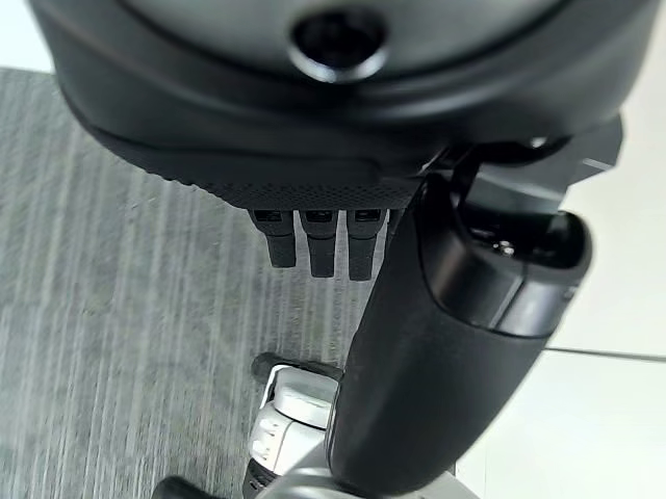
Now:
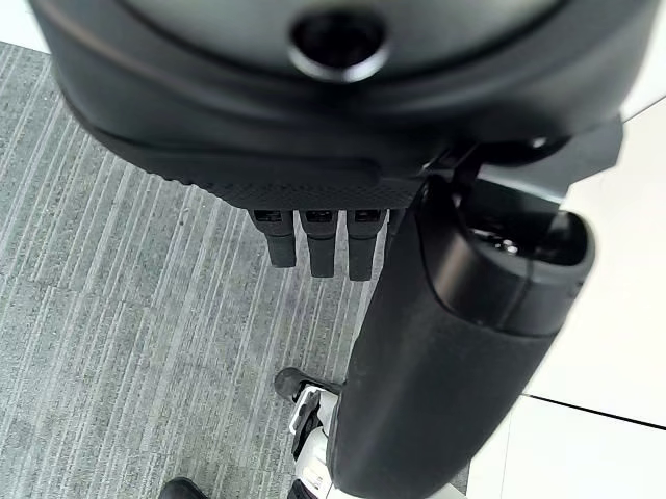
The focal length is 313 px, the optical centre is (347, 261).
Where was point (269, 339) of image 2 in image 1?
[239, 327]
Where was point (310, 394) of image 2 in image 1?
[276, 373]
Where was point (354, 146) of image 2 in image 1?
on the gripper
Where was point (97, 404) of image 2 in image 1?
[75, 418]
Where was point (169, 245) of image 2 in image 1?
[121, 246]
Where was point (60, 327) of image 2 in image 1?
[24, 346]
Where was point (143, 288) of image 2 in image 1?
[101, 294]
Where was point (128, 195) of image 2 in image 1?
[71, 200]
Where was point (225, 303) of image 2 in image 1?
[189, 297]
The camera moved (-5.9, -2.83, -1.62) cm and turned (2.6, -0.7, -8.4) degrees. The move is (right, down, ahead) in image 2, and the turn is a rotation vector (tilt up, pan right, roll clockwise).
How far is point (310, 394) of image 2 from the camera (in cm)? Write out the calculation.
Same point in image 1: (276, 373)
Lens distortion: small
With the camera's turn undone = (276, 373) rotated by (-2.6, 0.7, 8.4) degrees = (262, 377)
Parallax in x = 262 - 310 = -48 px
Pixels from centre = 262 - 347 = -85 px
Depth = (focal length * move right - pixels from centre * move ahead) / parallax = (313 * (-5.9) - (-85) * (-1.62)) / (-48) = (-1846.7 - 137.7) / (-48) = -1984.4 / (-48) = 41.3 cm
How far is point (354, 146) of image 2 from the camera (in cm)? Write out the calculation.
Same point in image 1: it moves with the camera, so can't triangulate
Estimated depth ~ 5.5 cm
